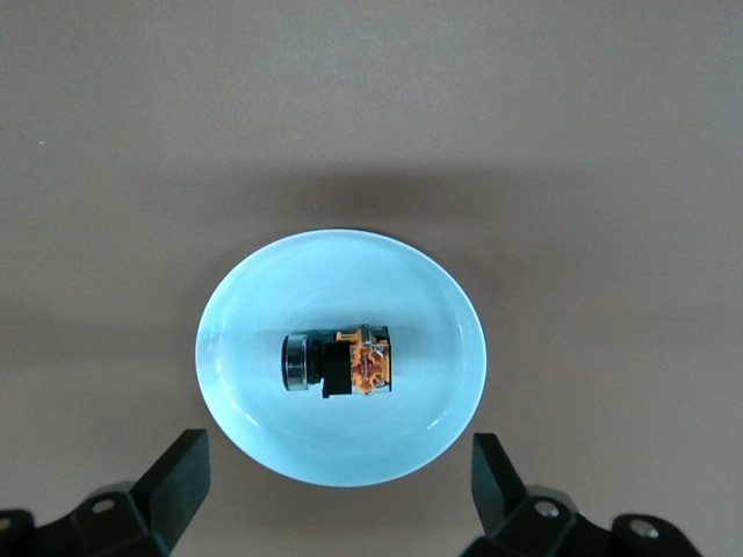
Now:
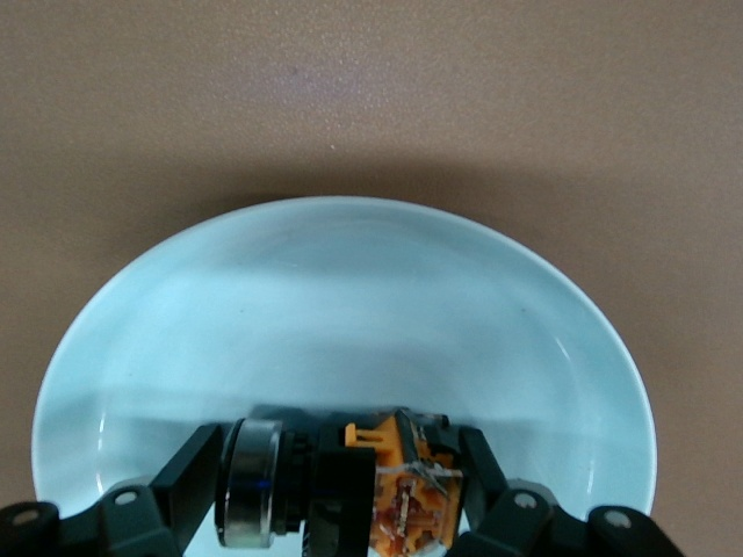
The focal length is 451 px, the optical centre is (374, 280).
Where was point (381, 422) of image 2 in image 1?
[353, 330]
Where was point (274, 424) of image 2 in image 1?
[303, 336]
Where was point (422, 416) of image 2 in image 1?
[374, 327]
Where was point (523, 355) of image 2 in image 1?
[419, 292]
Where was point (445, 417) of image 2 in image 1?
[386, 327]
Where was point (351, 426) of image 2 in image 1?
[339, 333]
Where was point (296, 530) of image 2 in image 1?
[319, 382]
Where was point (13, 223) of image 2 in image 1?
[173, 255]
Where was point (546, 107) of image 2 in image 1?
[410, 176]
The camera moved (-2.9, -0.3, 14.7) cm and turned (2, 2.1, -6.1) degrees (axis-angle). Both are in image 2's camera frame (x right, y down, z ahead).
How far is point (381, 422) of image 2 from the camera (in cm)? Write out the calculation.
Same point in image 1: (353, 330)
Lens distortion: small
Without the rotation = (353, 330) rotated by (-2, -2.1, 6.1) degrees = (330, 343)
Parallax in y = 343 - 422 = -79 px
Pixels from centre = 343 - 280 = 63 px
Depth = (focal length × move down - pixels from centre × move ahead) / parallax = (451 × (-0.3) - 63 × 14.7) / (-79) = (-135.3 - 926.1) / (-79) = -1061.4 / (-79) = 13.4 cm
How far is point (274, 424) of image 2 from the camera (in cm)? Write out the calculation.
Same point in image 1: (303, 336)
Lens distortion: small
Without the rotation = (303, 336) rotated by (-2, -2.1, 6.1) degrees = (279, 344)
Parallax in y = 344 - 424 = -80 px
Pixels from centre = 344 - 280 = 64 px
Depth = (focal length × move down - pixels from centre × move ahead) / parallax = (451 × (-0.3) - 64 × 14.7) / (-80) = (-135.3 - 940.8) / (-80) = -1076.1 / (-80) = 13.5 cm
